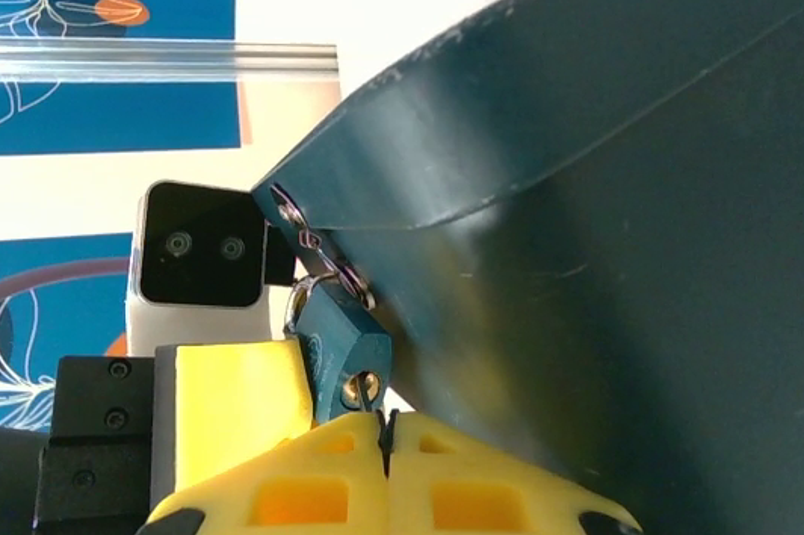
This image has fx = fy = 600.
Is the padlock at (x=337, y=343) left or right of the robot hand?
left
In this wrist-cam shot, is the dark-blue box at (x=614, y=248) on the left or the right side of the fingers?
right
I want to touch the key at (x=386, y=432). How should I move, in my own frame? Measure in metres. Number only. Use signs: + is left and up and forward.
+0.001, +0.010, -0.007
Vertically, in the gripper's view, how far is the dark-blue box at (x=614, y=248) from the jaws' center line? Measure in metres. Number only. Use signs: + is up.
+0.043
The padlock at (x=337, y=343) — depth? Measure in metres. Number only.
0.115
